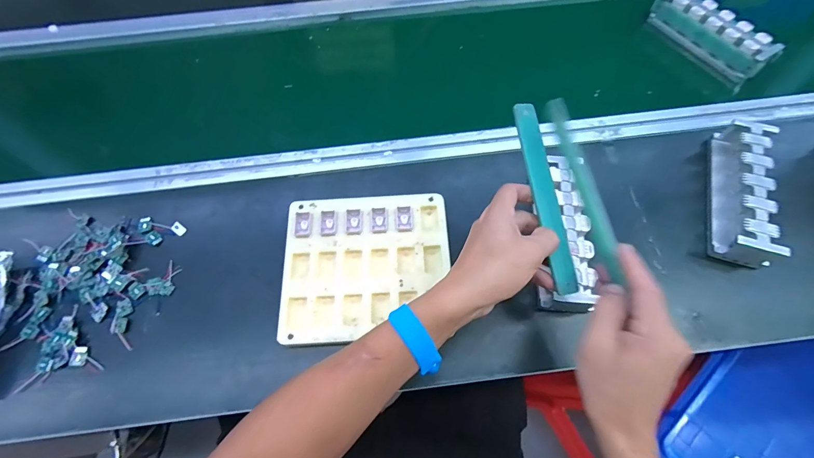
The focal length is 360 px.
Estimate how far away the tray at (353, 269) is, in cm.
44.2
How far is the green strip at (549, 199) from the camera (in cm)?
36.3
